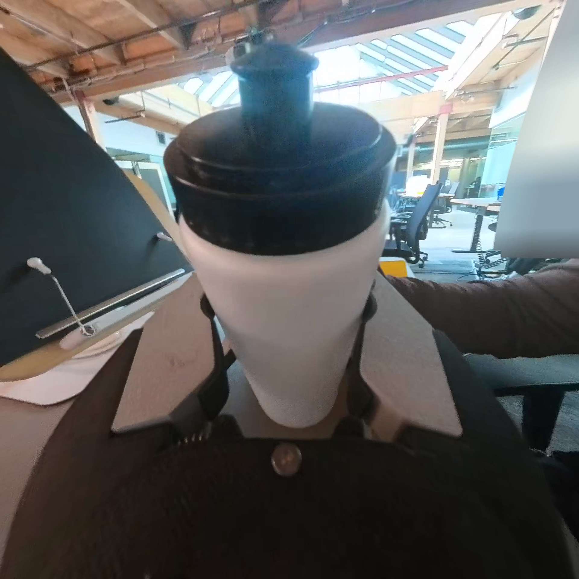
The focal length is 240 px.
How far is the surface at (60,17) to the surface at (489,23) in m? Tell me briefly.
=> About 6.41 m apart.
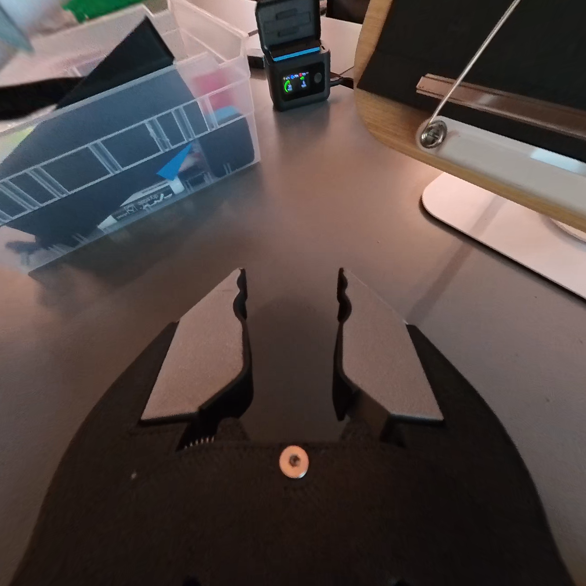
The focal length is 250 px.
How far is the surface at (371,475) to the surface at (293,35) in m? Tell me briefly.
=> About 0.44 m apart.
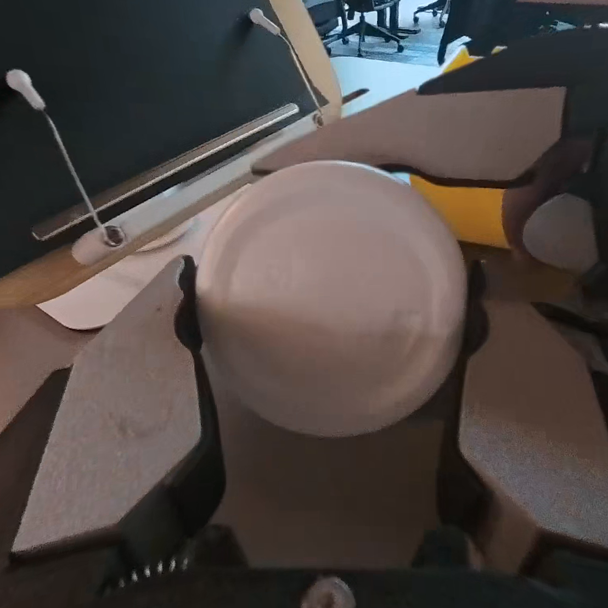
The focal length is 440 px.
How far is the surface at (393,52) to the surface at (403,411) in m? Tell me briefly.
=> About 4.26 m apart.
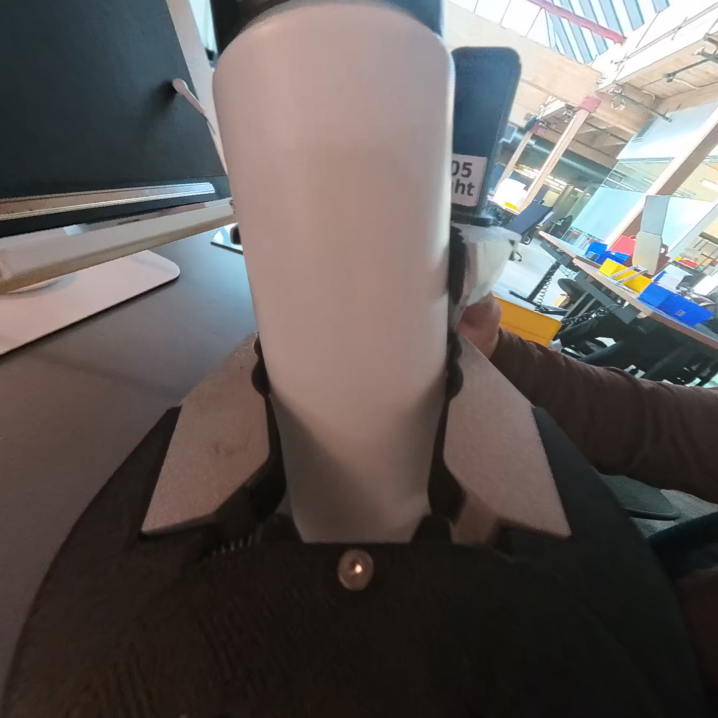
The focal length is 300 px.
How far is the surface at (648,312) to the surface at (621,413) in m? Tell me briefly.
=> About 1.88 m apart.
